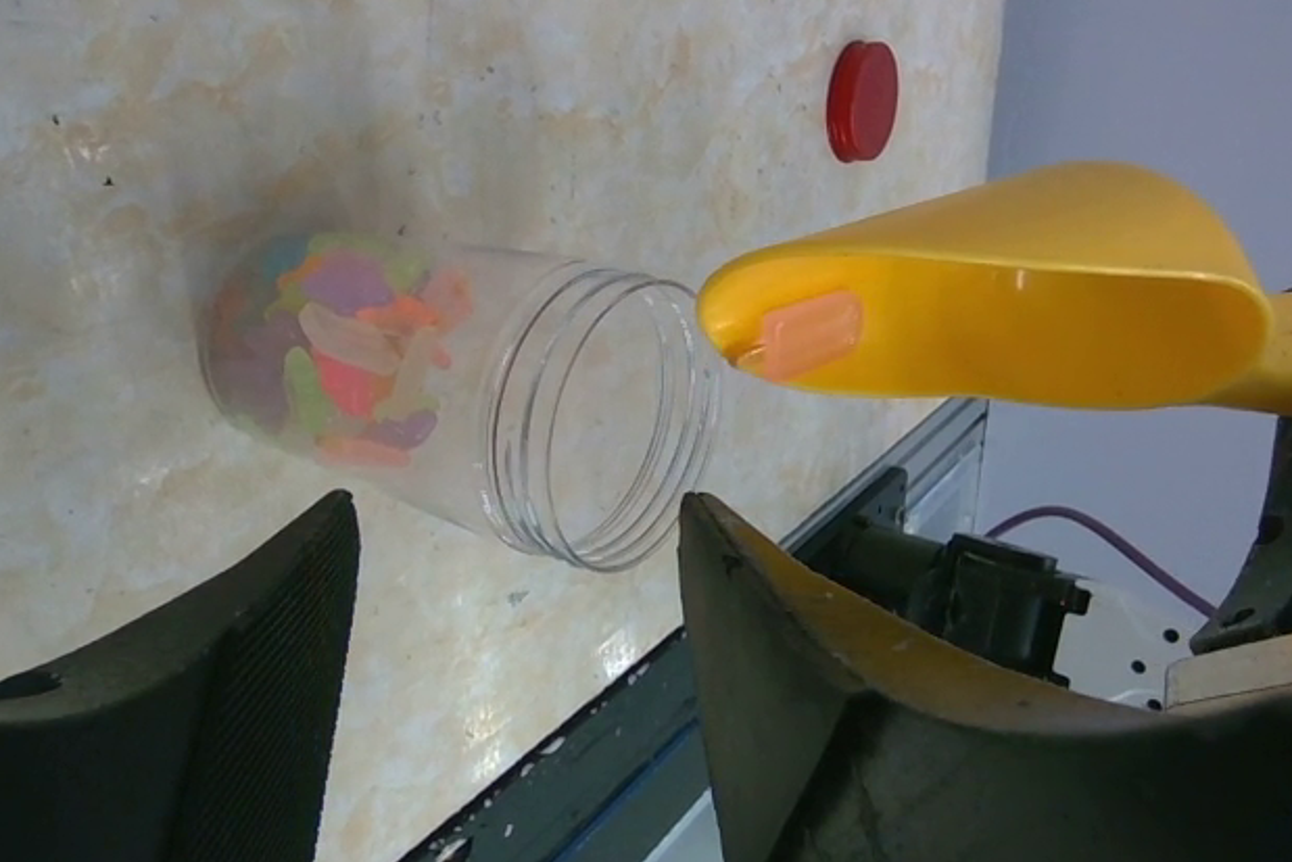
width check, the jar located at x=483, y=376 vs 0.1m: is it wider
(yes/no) no
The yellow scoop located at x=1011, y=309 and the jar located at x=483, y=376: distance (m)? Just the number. 0.111
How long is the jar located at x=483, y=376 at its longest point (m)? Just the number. 0.134
